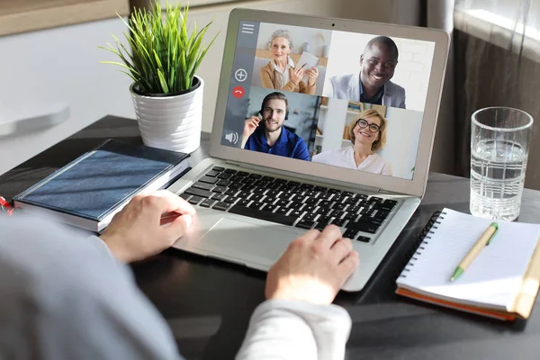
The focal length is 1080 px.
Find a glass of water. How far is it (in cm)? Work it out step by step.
Location: (499, 161)
Edges: (494, 218), (503, 107)
Span in pixels = √((503 - 494)² + (218 - 107)²) = 111 px
Real span ≈ 14.6 cm
Depth = focal length · real span / span in pixels = 1080 · 14.6 / 111 = 142.1 cm
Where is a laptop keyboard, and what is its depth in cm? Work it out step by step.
Location: (290, 202)
Edges: (185, 190), (387, 217)
Span in pixels = √((387 - 185)² + (217 - 190)²) = 204 px
Real span ≈ 27.6 cm
Depth = focal length · real span / span in pixels = 1080 · 27.6 / 204 = 146.1 cm
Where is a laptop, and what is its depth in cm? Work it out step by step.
Location: (315, 136)
Edges: (207, 255), (415, 28)
Span in pixels = √((415 - 207)² + (255 - 28)²) = 308 px
Real span ≈ 42.3 cm
Depth = focal length · real span / span in pixels = 1080 · 42.3 / 308 = 148.3 cm
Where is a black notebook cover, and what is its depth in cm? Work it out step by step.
Location: (102, 179)
Edges: (15, 204), (186, 154)
Span in pixels = √((186 - 15)² + (204 - 154)²) = 178 px
Real span ≈ 25.2 cm
Depth = focal length · real span / span in pixels = 1080 · 25.2 / 178 = 152.9 cm
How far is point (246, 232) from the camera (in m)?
1.402
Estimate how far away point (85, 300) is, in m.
0.840
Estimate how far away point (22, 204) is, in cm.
147.2
